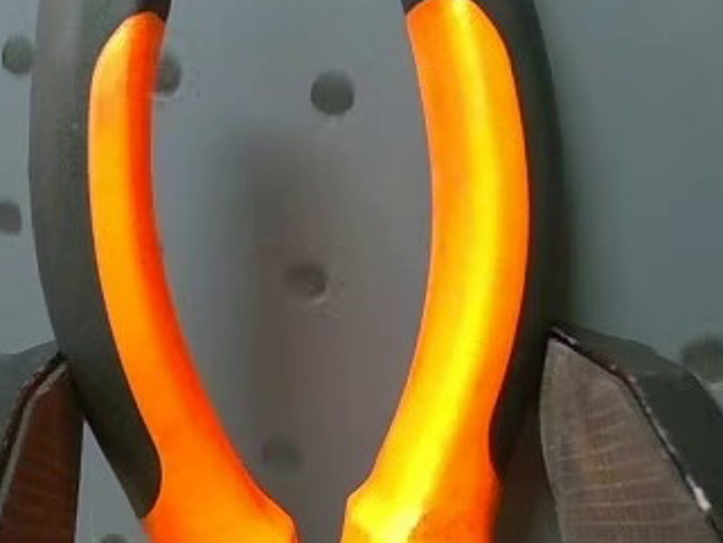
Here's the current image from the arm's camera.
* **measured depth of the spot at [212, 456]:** 8.9 centimeters
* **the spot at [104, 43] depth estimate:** 8.5 centimeters
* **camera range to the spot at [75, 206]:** 8.4 centimeters
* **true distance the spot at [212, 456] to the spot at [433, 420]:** 2.3 centimeters
